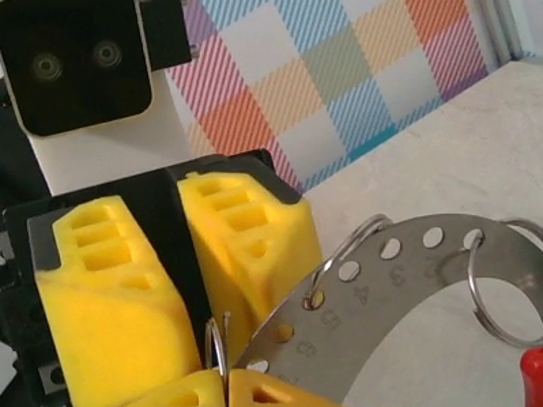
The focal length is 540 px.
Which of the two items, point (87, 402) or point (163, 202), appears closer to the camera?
point (87, 402)

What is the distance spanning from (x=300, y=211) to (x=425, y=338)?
390mm

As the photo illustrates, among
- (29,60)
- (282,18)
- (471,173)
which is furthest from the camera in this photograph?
(282,18)

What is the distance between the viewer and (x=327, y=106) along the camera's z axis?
81.4 centimetres

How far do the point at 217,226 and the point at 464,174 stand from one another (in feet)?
1.873

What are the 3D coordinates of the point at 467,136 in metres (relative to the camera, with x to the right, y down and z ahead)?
(0.248, -0.085, 0.707)

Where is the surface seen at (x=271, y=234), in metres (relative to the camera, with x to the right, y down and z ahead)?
(0.000, 0.007, 0.119)

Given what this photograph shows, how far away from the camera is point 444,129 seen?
2.451ft

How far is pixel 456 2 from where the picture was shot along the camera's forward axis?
82.5cm

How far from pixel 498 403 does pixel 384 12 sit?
575mm

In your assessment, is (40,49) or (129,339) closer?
(129,339)

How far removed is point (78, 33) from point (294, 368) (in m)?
0.111

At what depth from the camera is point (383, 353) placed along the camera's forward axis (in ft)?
1.588

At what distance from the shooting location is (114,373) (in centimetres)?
9.9

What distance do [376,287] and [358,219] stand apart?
547mm

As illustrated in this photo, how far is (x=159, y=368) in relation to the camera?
0.095m

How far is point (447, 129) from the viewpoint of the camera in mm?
743

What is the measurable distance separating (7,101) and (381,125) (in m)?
0.697

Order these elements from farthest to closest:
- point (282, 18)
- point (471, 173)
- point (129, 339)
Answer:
point (282, 18), point (471, 173), point (129, 339)

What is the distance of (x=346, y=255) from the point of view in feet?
0.390

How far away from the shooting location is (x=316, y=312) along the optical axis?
11.4cm

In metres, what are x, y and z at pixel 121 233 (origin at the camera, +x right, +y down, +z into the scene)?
(-0.036, 0.007, 0.126)

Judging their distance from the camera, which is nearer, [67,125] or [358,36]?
[67,125]
